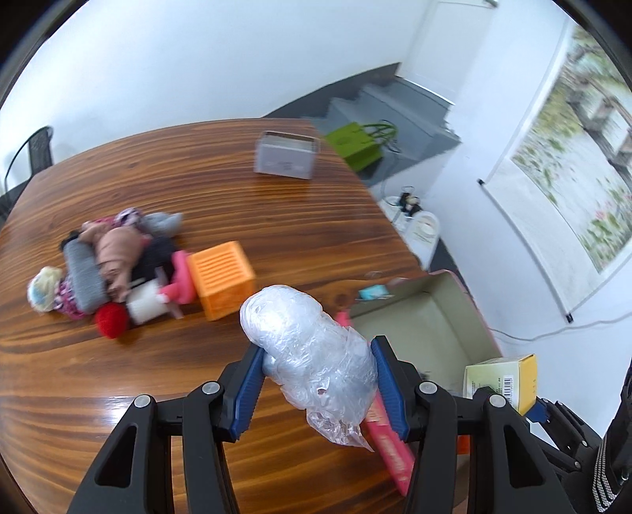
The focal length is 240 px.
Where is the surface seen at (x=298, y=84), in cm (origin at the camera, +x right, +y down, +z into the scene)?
(-15.4, -140.8, 135.8)

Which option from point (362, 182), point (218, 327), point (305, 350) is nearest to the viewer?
point (305, 350)

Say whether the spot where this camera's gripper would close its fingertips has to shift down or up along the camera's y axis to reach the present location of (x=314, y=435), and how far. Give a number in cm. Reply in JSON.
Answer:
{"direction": "down", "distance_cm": 11.7}

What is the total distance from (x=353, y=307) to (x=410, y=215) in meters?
1.065

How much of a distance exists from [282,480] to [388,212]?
1.170 m

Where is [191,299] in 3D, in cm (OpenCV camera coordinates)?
(-13.5, 2.3, 23.0)

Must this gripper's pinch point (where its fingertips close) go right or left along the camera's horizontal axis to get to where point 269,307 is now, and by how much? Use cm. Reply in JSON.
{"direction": "left", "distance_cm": 2.1}

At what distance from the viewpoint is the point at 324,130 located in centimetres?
150.8

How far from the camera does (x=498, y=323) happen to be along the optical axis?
94.4 cm

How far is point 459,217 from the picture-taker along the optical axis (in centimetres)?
114.7

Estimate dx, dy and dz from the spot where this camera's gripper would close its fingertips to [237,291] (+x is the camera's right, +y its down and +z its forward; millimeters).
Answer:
(-80, -21, 98)

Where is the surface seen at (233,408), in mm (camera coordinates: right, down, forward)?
(-28, 42, 68)

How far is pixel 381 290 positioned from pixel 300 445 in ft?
0.570

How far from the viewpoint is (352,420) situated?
0.101 m

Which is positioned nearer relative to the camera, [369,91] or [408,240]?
[408,240]

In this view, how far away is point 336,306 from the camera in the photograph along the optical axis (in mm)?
290

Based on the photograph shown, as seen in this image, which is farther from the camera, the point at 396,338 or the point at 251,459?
the point at 396,338

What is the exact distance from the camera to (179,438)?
16.5cm

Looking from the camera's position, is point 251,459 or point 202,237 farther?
point 202,237

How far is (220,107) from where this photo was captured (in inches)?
52.83

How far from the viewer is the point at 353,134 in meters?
1.089

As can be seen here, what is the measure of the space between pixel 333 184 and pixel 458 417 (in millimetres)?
443

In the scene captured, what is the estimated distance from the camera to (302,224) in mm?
358

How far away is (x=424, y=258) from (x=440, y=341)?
11.39 inches

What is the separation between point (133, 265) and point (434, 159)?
4.591 feet

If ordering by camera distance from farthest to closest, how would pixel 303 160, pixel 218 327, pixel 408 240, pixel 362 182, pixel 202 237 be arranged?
pixel 362 182 > pixel 408 240 > pixel 303 160 > pixel 202 237 > pixel 218 327

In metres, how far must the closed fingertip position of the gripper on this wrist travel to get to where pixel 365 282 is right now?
0.204
